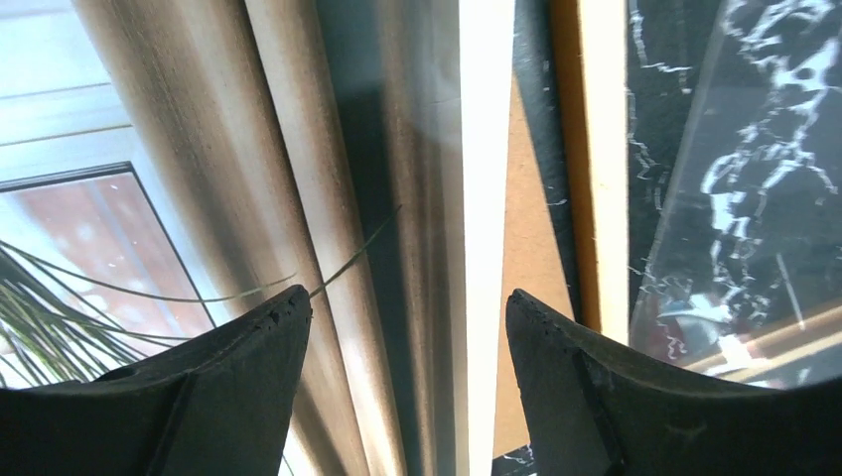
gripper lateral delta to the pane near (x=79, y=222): Left 11.4cm.
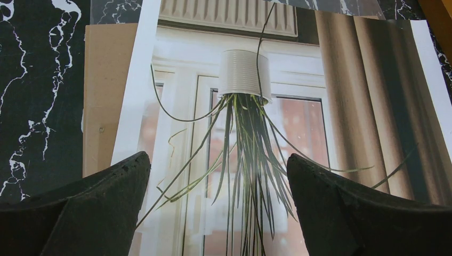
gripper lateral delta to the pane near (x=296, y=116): Right 6.6cm.
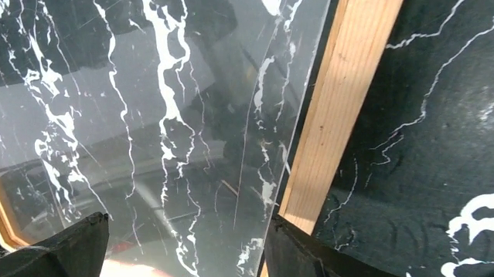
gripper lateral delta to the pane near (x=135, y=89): Left 2.8cm.
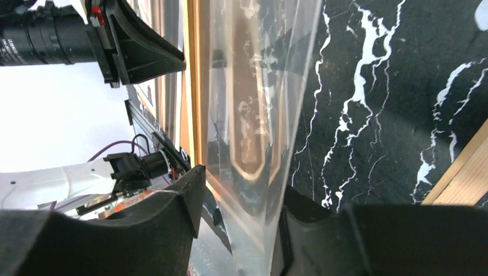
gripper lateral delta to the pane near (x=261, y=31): Right 2.6cm.
